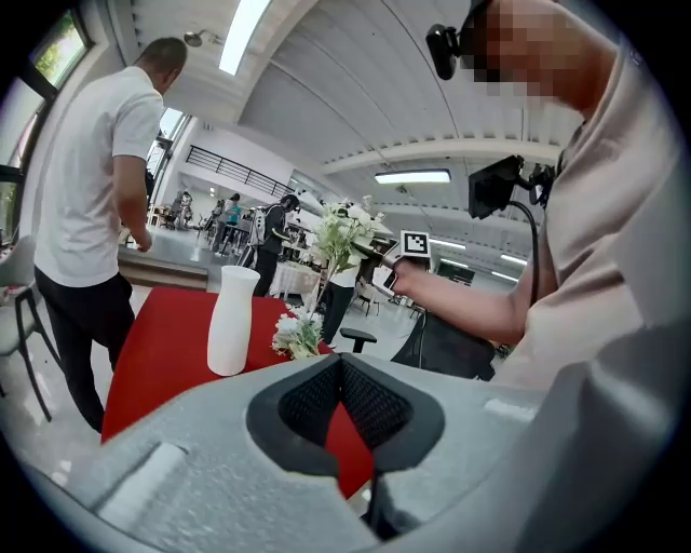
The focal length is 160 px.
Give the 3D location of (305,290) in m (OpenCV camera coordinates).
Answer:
(-0.524, 0.237, 2.245)

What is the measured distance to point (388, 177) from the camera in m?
2.350

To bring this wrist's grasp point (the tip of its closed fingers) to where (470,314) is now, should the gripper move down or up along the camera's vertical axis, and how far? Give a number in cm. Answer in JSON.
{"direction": "down", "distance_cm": 3.0}

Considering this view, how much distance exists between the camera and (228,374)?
29.4cm

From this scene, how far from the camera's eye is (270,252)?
192.5 centimetres

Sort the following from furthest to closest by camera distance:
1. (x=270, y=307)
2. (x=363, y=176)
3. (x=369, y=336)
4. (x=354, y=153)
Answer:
(x=363, y=176)
(x=354, y=153)
(x=369, y=336)
(x=270, y=307)

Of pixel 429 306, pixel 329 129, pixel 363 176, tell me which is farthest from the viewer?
pixel 363 176

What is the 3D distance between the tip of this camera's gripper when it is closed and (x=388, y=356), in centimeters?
269.5

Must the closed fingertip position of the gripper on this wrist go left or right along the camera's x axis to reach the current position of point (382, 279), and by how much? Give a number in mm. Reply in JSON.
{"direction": "right", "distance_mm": 80}

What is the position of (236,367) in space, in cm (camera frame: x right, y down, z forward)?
(-24.1, 21.7, 30.6)

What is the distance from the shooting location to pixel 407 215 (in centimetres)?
431.7

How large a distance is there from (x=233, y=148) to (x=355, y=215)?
29.519ft

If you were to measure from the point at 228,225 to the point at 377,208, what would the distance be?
394.3 centimetres

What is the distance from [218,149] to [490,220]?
9.913 m

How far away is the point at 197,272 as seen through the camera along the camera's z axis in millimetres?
2047

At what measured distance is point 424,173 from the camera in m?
1.892

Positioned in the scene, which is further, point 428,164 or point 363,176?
point 363,176

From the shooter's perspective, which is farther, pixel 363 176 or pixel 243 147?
pixel 243 147

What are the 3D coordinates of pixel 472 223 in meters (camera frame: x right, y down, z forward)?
(2.901, -1.121, 3.017)

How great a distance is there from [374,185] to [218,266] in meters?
3.677

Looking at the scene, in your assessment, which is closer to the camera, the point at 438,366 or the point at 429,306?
the point at 429,306

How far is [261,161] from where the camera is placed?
656.3 centimetres

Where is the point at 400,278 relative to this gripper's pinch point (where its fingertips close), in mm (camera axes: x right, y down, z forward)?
(116, -43, 233)

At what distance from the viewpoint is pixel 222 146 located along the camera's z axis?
517.5cm

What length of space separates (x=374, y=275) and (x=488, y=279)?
6.239 metres

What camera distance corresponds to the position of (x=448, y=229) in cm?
414.9

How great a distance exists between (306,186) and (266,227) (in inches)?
300.73
